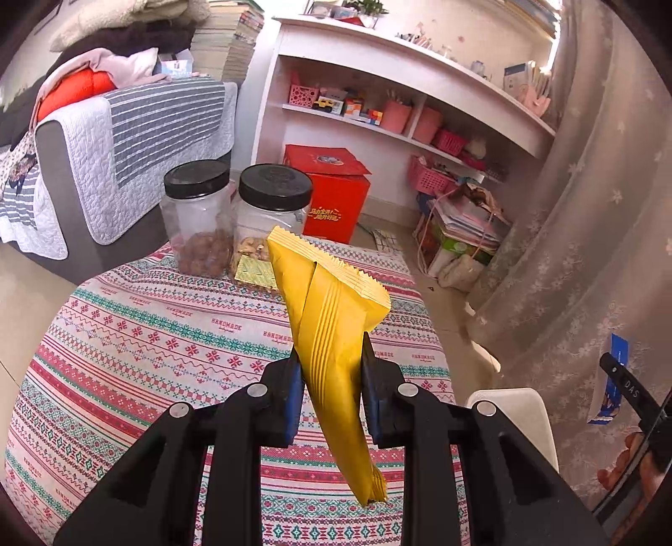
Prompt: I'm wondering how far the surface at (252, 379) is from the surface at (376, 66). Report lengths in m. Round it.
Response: Roughly 0.74 m.

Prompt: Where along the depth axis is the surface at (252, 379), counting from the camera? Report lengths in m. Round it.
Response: Roughly 0.28 m.

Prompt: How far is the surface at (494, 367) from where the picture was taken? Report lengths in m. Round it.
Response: Roughly 0.70 m.

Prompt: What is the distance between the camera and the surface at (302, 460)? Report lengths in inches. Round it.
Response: Roughly 9 in.

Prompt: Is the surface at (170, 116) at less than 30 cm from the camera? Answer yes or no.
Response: No.

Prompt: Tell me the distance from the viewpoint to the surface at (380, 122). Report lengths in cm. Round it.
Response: Roughly 85 cm.

